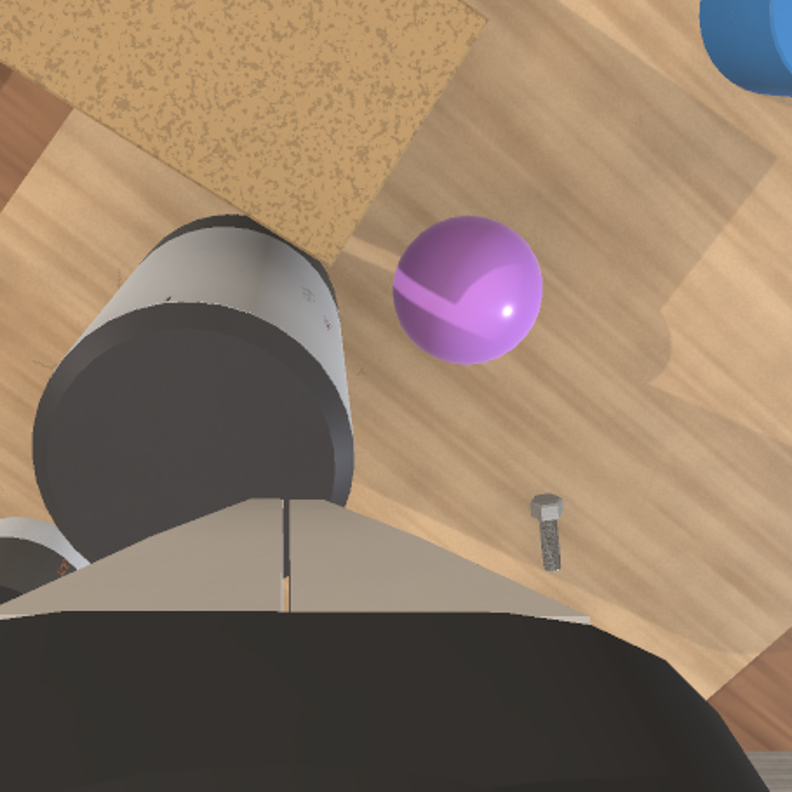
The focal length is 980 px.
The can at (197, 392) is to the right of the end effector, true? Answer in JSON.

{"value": false}

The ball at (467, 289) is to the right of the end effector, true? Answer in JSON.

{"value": true}

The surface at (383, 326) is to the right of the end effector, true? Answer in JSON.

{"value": true}

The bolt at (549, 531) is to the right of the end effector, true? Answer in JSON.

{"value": true}

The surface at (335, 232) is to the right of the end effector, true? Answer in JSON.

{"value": true}

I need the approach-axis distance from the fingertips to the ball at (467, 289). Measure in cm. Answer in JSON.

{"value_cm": 12.9}

